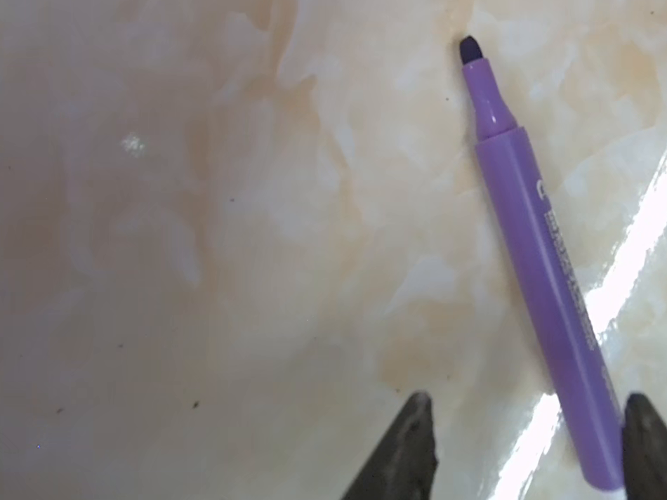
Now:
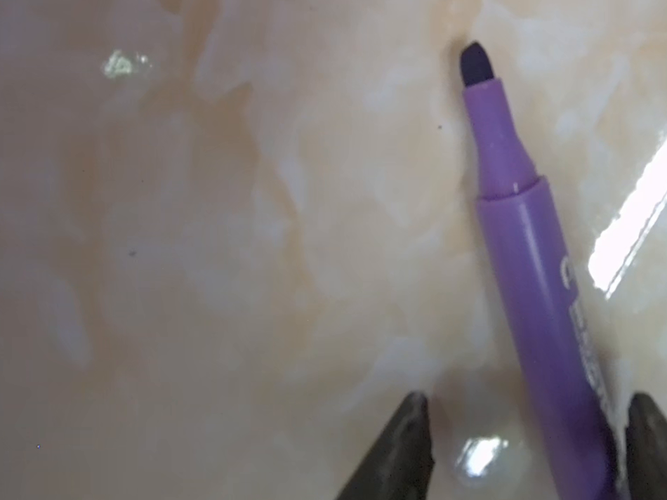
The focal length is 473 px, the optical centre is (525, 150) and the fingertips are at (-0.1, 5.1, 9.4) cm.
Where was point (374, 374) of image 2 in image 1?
[406, 285]
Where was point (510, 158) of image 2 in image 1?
[497, 110]
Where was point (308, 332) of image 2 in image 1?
[356, 255]
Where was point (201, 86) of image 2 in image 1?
[281, 79]
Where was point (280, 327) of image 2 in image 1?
[336, 252]
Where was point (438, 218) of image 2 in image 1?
[448, 165]
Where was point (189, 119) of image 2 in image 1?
[273, 102]
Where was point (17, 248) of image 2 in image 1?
[150, 201]
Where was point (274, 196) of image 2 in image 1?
[331, 154]
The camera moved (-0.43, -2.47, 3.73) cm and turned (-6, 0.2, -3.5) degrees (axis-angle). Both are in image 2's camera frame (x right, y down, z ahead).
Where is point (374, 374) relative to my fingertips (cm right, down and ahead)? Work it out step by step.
Match in image 1: (406, 285)
Lens distortion: small
Corrected for the turn = (406, 285) rotated by (6, -0.2, 3.5) degrees = (401, 226)
Disparity in y = 226 - 374 = -148 px
Pixels from centre = 226 - 150 = 76 px
Depth = (focal length * move down - pixels from centre * move ahead) / disparity = (473 * (-2.47) - 76 * 3.73) / (-148) = (-1168.31 - 283.48) / (-148) = -1451.79 / (-148) = 9.8 cm
Right of the camera: about -3.1 cm
Down from the camera: about 4.3 cm
Offset = (right, down, depth) - fingertips = (-3.1, 4.3, 9.8) - (-0.1, 5.1, 9.4) = (-3.0, -0.8, 0.4) cm
Between the fingers? maybe
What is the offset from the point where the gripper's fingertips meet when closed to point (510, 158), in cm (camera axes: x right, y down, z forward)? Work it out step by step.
Match in image 1: (497, 110)
Lens distortion: small
Corrected for the turn = (497, 110) rotated by (6, -0.2, 3.5) degrees = (499, 58)
Disparity in y = 58 - 158 = -100 px
Pixels from centre = 58 - 150 = -92 px
Depth = (focal length * move down - pixels from centre * move ahead) / disparity = (473 * (-2.47) - (-92) * 3.73) / (-100) = (-1168.31 - (-343.16)) / (-100) = -825.15 / (-100) = 8.3 cm
Right of the camera = (x - centre x) * depth / focal length = (510 - 525) * 8.3 / 473 = -0.3 cm
Down from the camera = (y - centre y) * depth / focal length = (158 - 150) * 8.3 / 473 = 0.1 cm
Offset = (right, down, depth) - fingertips = (-0.3, 0.1, 8.3) - (-0.1, 5.1, 9.4) = (-0.2, -5.0, -1.1) cm
Between the fingers? no
